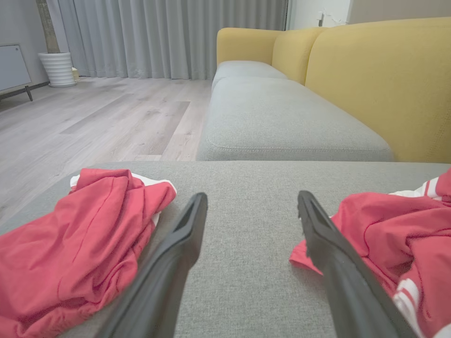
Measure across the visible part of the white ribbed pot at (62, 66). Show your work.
Physical span ~ 30.4 cm
Endpoints: (46, 73), (72, 63)
Span in the image = sqrt((72 - 46)**2 + (73 - 63)**2) = 28 px
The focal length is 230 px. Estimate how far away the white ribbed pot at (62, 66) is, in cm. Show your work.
Depth = focal length * physical span / span in the image = 230 * 30.4 / 28 = 249.7 cm
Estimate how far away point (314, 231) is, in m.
0.082
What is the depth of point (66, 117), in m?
1.731
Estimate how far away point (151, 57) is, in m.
3.302
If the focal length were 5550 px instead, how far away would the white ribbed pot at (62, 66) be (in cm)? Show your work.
Depth = focal length * physical span / span in the image = 5550 * 30.4 / 28 = 6025.7 cm
